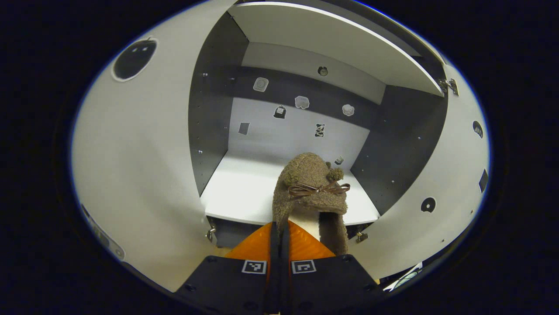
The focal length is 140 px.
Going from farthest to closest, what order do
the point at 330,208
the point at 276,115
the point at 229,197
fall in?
the point at 276,115
the point at 229,197
the point at 330,208

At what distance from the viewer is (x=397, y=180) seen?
0.952 ft

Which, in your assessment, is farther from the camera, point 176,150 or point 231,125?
point 231,125

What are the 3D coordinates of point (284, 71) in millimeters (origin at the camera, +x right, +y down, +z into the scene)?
(18, -297, 338)

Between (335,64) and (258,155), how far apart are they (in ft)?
1.479

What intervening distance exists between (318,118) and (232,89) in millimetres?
290

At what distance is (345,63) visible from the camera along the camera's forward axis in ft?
1.026

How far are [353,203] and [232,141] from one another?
457 mm

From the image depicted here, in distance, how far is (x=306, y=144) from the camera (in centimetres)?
48.3

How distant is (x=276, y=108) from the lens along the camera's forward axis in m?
0.410

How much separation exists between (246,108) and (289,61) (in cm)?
21.7

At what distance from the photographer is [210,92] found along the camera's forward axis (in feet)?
0.726

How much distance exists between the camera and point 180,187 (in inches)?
6.00

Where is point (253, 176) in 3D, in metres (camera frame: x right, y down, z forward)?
(-0.073, 0.054, 0.388)

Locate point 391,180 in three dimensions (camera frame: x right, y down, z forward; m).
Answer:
(0.336, 0.070, 0.312)

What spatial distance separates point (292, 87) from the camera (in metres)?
0.371

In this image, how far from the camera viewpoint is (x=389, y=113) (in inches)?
13.33

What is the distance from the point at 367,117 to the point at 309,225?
1.558 ft

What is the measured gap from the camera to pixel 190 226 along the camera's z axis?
182mm

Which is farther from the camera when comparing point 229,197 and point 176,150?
point 229,197

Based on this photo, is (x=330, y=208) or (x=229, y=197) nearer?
(x=330, y=208)

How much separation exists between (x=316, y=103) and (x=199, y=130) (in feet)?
1.151

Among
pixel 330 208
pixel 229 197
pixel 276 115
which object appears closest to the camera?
pixel 330 208
